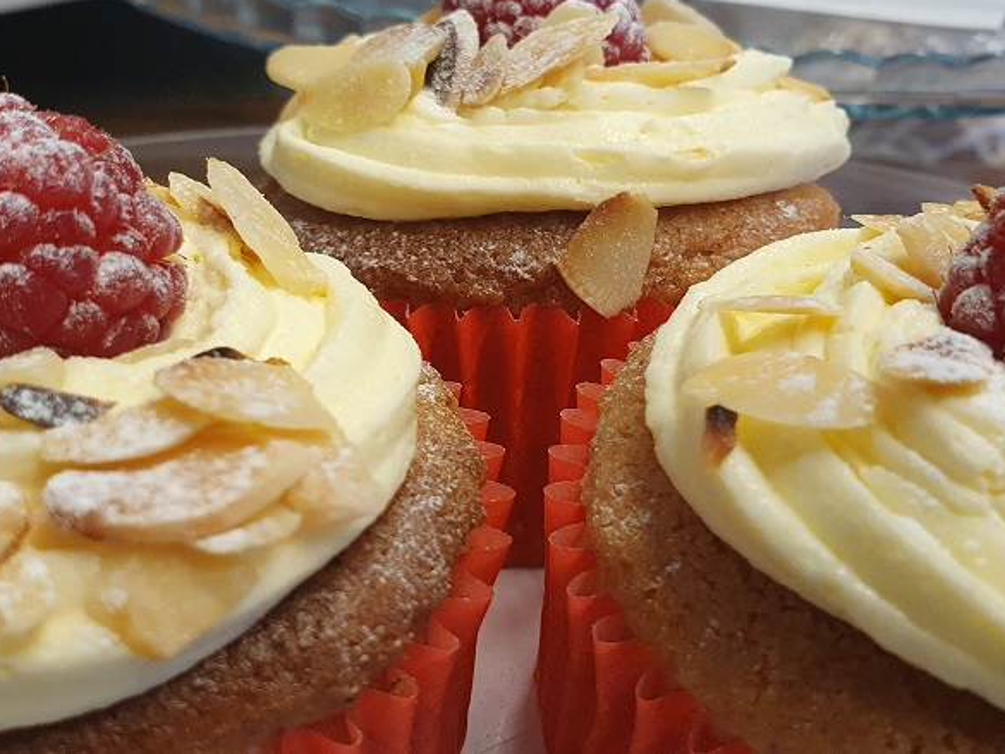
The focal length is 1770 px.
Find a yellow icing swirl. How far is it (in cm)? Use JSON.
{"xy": [569, 148], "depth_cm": 16.7}
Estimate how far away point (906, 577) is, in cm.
11.8
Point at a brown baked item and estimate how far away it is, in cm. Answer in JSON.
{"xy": [542, 243], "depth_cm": 16.8}
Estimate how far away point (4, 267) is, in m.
0.125
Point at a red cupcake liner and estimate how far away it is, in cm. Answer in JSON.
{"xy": [521, 380], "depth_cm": 17.6}
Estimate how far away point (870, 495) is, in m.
0.121
